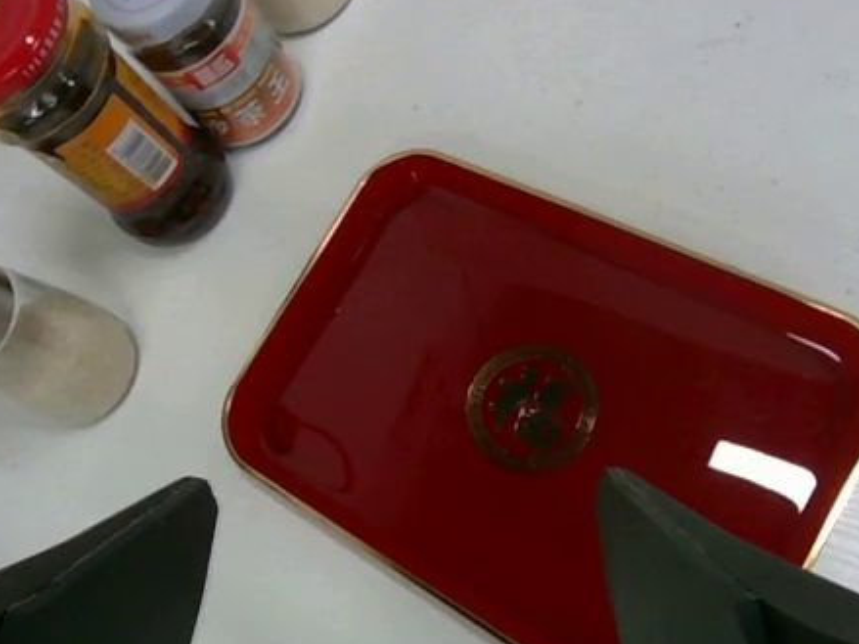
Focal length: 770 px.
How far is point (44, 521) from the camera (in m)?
0.382
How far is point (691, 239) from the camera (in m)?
0.326
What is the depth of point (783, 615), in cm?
7.6
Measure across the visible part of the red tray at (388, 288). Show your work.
True size ≈ 24.0 cm
Edges: (317, 252), (810, 563)
Size in pixels = √((810 - 317)² + (563 - 252)²) = 583 px
